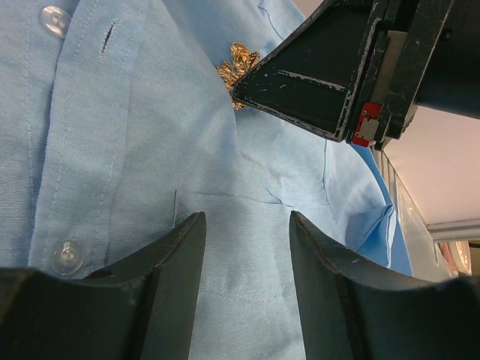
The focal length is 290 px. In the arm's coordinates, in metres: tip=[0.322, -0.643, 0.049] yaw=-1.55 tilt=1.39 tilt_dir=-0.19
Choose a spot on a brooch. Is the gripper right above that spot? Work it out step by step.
Brooch: pixel (235, 66)
Spot straight below the gripper: (227, 223)
Gap right in the picture ≈ -0.009 m (measured parallel to the ground, though from here the point appears right of the landing spot)
Gap up in the picture ≈ 0.097 m
Picture right, in the arm's axes = (cos(yaw), sin(yaw)) = (cos(-1.55), sin(-1.55)) = (0.021, -1.000)
Picture up, in the arm's axes = (-sin(yaw), cos(yaw)) = (1.000, 0.021)
Move = gap right × picture right + gap up × picture up = -0.009 × (0.021, -1.000) + 0.097 × (1.000, 0.021) = (0.097, 0.011) m
Target = tip + move = (0.322, -0.643) + (0.097, 0.011) = (0.419, -0.632) m
Length of the move = √(0.097² + 0.011²) = 0.098 m
Lined up (within 0.02 m)? 0.098 ≥ 0.02, so no
